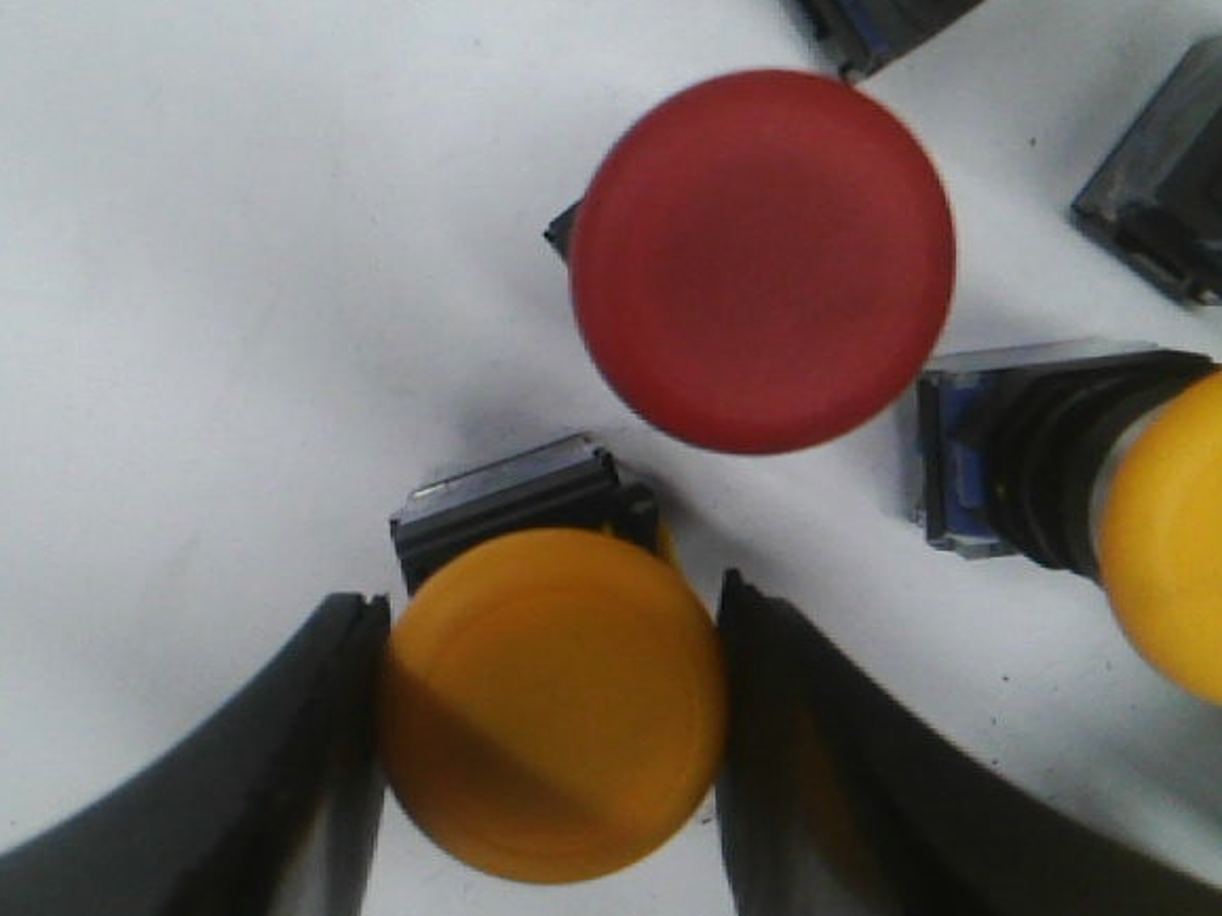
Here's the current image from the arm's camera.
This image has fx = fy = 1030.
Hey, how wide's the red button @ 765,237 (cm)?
A gripper closing on the red button @ 765,237 needs an opening of about 3.8cm.

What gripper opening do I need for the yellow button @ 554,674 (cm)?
For the yellow button @ 554,674, the width is 3.7cm.

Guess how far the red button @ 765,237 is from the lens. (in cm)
Measured from the camera, the red button @ 765,237 is 10.1cm away.

